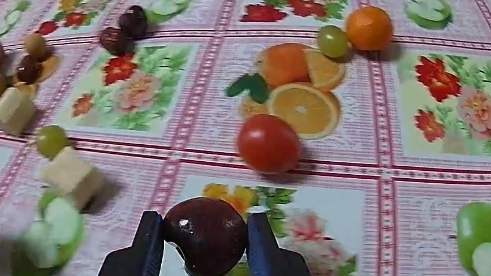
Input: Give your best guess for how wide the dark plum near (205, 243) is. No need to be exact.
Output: 1 inch
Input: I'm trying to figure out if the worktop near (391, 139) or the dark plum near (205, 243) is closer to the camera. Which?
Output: The dark plum
